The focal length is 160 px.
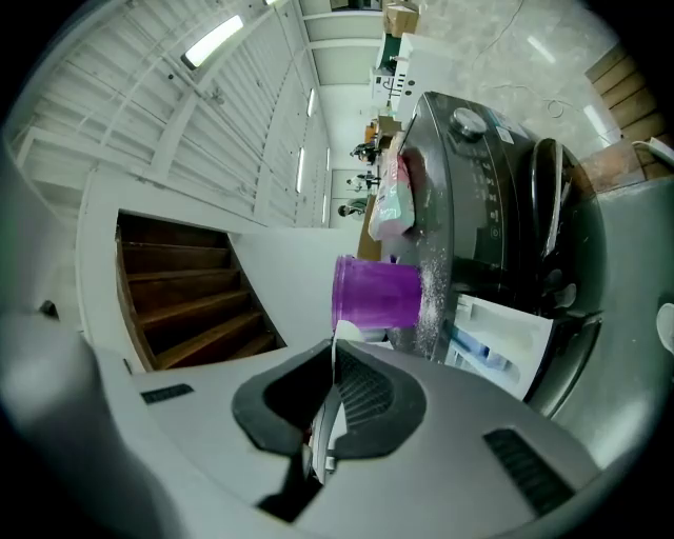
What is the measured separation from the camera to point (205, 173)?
1323 mm

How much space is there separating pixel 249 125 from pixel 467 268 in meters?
3.073

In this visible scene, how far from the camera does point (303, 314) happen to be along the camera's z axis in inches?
65.19

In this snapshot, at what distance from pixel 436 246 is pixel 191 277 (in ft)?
5.046

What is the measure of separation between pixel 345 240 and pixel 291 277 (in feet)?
2.393

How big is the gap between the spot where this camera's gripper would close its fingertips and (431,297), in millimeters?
207

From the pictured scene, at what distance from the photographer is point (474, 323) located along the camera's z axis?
0.183 m

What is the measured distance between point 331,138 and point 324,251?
17.344ft

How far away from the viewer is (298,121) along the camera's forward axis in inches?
127.99

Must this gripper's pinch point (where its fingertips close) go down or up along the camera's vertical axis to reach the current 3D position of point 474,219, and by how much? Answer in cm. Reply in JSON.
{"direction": "up", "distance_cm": 11.7}

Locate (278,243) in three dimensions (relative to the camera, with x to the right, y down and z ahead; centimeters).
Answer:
(-66.4, -22.9, 175.2)

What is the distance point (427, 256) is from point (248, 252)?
6.238 ft

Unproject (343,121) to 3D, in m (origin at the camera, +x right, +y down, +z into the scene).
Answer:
(0.255, -5.019, 4.502)

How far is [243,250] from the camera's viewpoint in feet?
5.677

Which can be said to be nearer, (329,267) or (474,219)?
(474,219)

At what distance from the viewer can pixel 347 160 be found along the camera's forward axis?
196.51 inches

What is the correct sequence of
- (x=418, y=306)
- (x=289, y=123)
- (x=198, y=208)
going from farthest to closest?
1. (x=289, y=123)
2. (x=198, y=208)
3. (x=418, y=306)

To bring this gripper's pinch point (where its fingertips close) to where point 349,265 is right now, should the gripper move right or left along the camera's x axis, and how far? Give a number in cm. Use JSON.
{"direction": "right", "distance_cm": 3.0}

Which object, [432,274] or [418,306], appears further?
[418,306]

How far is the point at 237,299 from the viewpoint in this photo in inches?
55.84

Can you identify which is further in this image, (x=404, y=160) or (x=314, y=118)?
(x=314, y=118)

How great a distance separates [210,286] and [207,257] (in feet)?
1.076

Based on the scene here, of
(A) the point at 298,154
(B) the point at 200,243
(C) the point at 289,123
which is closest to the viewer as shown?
(B) the point at 200,243

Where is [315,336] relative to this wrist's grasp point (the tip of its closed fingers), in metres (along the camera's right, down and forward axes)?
(-0.224, 0.740, 1.529)

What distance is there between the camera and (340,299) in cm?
27.6

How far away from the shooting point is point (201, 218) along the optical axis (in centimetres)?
118.9

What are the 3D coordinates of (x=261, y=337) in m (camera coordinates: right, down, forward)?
(-0.779, 0.768, 1.479)
